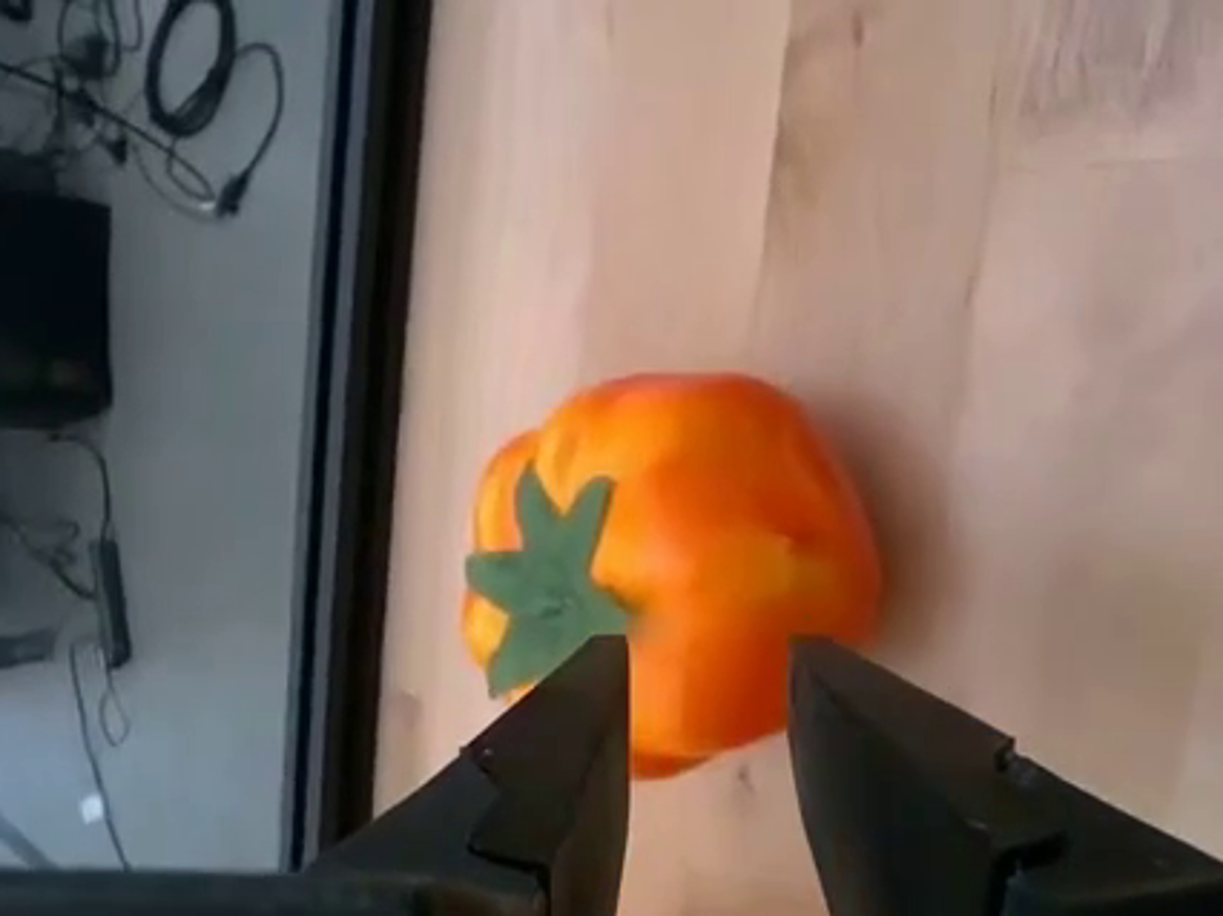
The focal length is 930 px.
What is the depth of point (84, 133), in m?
2.065
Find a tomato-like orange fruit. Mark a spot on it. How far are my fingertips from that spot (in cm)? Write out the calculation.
Where the fingertips would meet: pixel (719, 688), depth ≈ 11.0 cm
Tomato-like orange fruit: pixel (730, 558), depth ≈ 14.8 cm
Forward = object depth - fingertip depth = 14.8 - 11.0 = 3.8 cm
Right of the fingertips ≈ 0.5 cm
Down from the fingertips ≈ -1.4 cm
Distance = √(forward² + right² + down²) = √(3.8² + 0.5² + (-1.4)²) = 4.1 cm
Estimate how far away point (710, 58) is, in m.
0.207
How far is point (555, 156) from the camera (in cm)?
23.4
